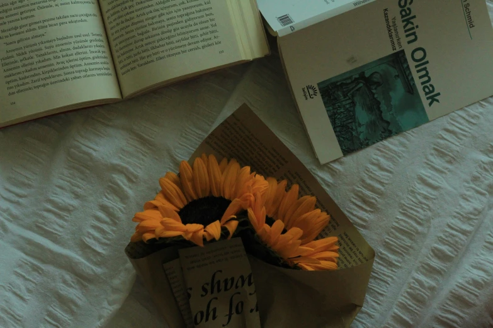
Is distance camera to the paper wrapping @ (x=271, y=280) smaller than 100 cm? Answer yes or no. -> yes
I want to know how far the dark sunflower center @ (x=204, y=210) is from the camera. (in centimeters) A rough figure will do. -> 55 cm
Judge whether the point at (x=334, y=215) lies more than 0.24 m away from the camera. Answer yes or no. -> yes
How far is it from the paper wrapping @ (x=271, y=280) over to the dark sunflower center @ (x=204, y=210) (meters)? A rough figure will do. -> 0.09 m
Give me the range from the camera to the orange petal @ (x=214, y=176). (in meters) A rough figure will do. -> 0.56 m
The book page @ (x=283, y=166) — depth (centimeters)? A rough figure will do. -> 60 cm
